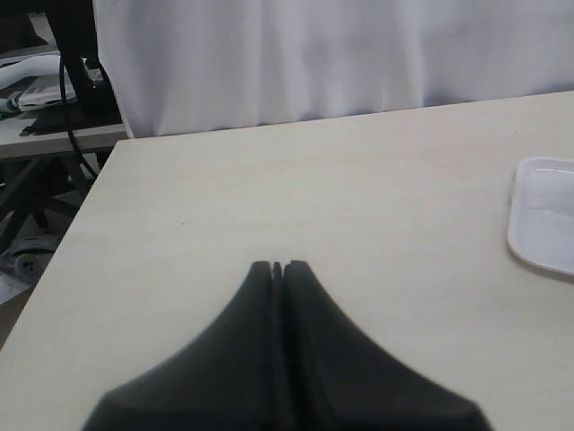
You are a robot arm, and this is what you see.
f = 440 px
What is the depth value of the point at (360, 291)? 371 mm
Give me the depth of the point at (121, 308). 382 mm
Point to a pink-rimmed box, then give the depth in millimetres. I can't find the pink-rimmed box in this picture.
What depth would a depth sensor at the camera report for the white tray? 431 mm
